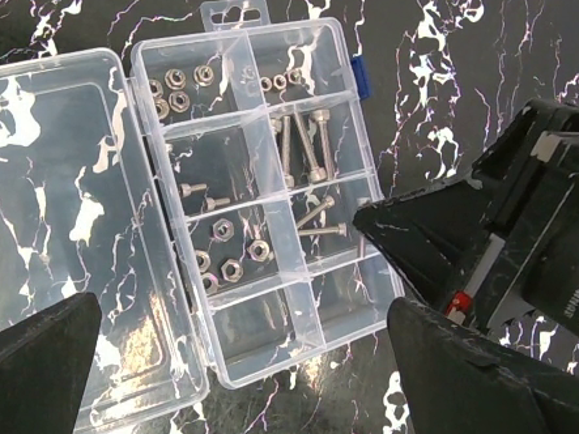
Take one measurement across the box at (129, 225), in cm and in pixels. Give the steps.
True span: about 21.5 cm
Edge pixels: (85, 52), (177, 407)
Span in the image = sqrt((177 - 85)^2 + (407 - 52)^2) = 367 px
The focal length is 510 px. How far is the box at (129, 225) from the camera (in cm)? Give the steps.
Depth = focal length * true span / span in the image = 510 * 21.5 / 367 = 29.9 cm
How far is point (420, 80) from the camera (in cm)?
38.7
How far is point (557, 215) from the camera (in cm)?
17.8
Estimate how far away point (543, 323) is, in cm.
43.5
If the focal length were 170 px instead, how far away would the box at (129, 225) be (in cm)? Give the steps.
Depth = focal length * true span / span in the image = 170 * 21.5 / 367 = 10.0 cm
